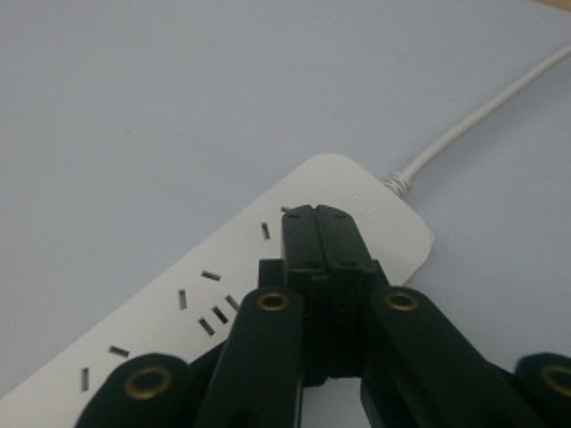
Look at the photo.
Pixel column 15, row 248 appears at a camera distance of 18.3 cm.
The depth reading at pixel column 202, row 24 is 25.7 cm.
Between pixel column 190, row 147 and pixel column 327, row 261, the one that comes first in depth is pixel column 327, row 261.
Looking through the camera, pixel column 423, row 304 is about 7.1 cm away.
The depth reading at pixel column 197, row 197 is 20.0 cm.
